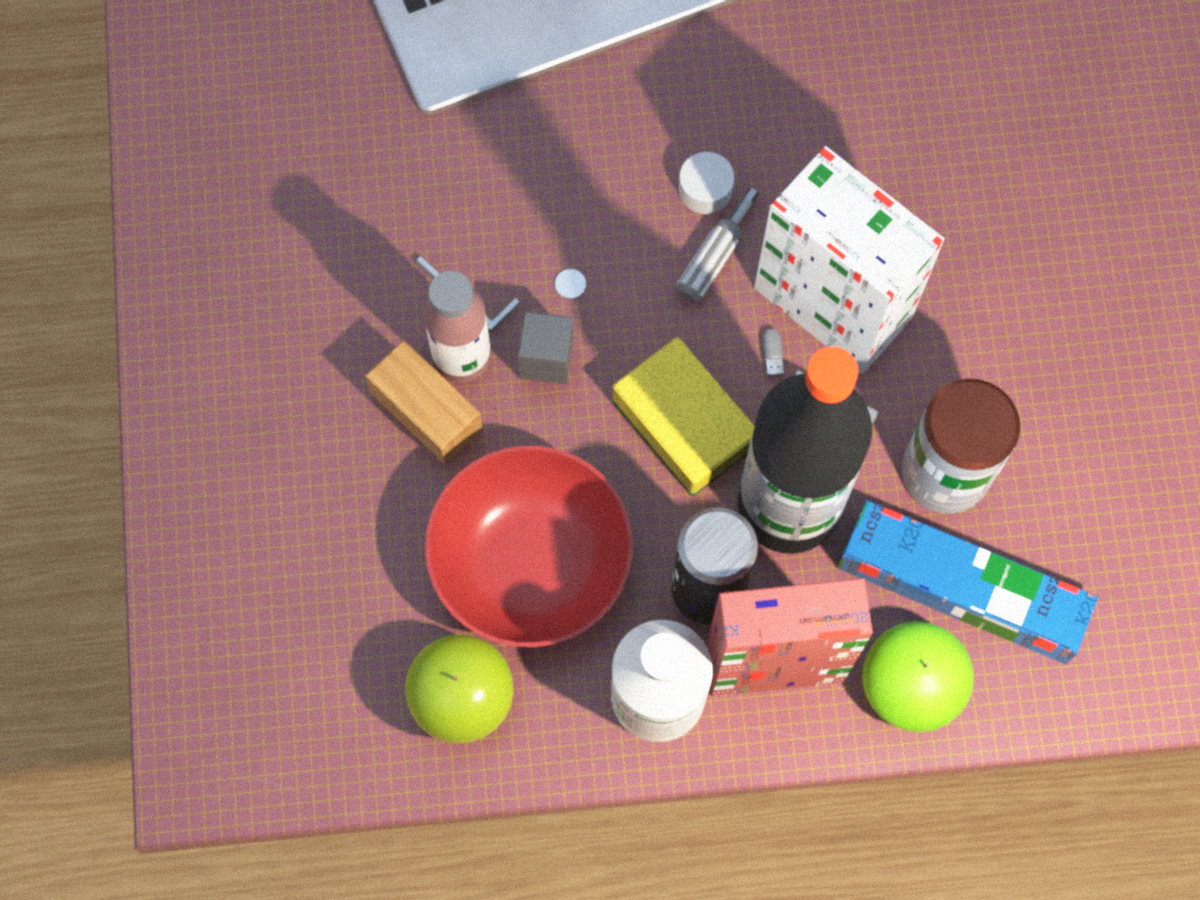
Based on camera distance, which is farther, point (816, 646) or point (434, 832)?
point (434, 832)

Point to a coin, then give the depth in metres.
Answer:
(570, 283), 1.632 metres

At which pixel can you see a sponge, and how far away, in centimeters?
[684, 416], 156.5 centimeters

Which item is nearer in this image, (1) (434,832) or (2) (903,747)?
(2) (903,747)

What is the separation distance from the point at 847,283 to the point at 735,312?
0.15m

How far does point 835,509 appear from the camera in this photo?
1485mm

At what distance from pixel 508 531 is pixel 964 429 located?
1.112ft

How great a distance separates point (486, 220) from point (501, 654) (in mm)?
337

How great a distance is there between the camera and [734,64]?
66.46 inches

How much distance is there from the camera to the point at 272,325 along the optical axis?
162.4 cm

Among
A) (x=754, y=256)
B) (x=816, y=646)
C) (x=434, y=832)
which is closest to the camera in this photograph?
(x=816, y=646)

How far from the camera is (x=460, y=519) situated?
5.118ft

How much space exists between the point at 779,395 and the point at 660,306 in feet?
0.85

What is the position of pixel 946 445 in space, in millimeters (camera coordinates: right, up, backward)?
(236, 3, -1471)

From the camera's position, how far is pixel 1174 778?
7.017 feet

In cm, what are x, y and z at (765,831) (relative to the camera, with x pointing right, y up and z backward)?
(16.3, -37.5, -212.2)

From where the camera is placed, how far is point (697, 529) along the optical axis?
144.1 centimetres

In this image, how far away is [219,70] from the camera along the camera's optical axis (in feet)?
5.53

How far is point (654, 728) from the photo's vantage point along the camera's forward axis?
148.1 centimetres
